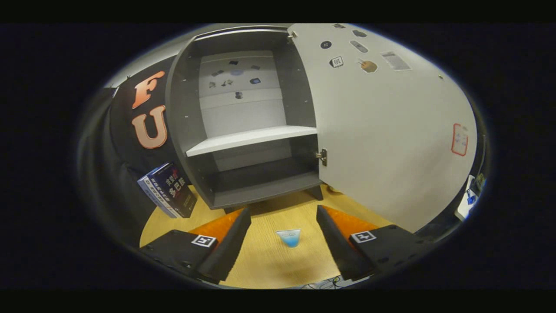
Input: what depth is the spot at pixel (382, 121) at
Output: 20.8 centimeters
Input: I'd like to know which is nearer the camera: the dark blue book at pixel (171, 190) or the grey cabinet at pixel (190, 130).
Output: the grey cabinet
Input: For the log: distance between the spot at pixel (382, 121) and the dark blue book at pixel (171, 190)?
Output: 70.9 centimeters
